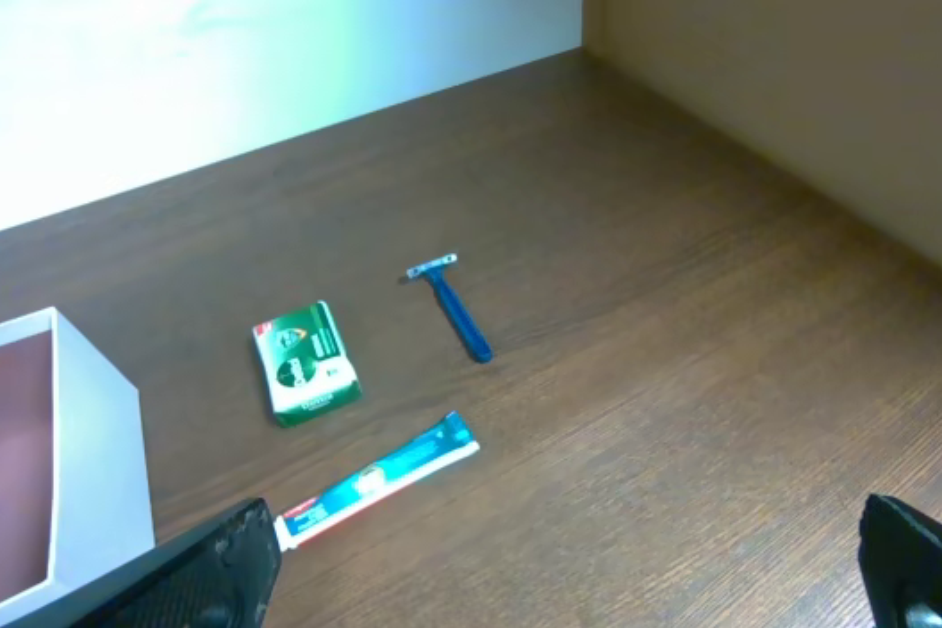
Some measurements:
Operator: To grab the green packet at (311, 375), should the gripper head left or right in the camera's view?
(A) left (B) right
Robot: A
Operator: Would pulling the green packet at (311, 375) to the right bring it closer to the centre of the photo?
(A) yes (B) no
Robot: A
